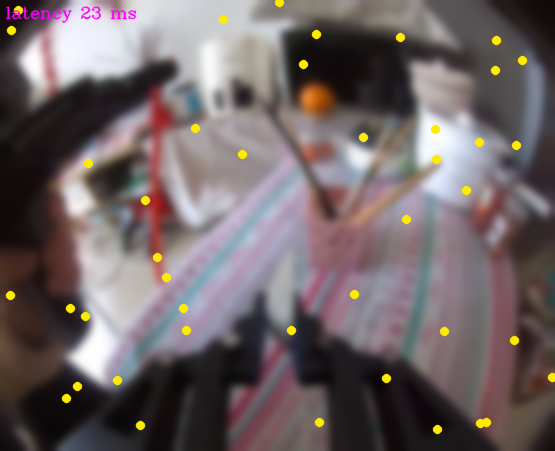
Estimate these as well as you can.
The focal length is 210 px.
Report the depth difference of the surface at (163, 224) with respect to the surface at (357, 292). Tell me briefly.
Approximately 65.2 centimetres.
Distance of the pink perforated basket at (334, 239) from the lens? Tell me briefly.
Its depth is about 25.8 centimetres.
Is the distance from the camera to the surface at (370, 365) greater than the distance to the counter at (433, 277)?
nope
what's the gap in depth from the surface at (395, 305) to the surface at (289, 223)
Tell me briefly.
Around 12.6 centimetres, I think.
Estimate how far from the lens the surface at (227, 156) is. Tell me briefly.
It's about 68.4 centimetres away.
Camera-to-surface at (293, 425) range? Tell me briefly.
Estimated at 16.9 centimetres.
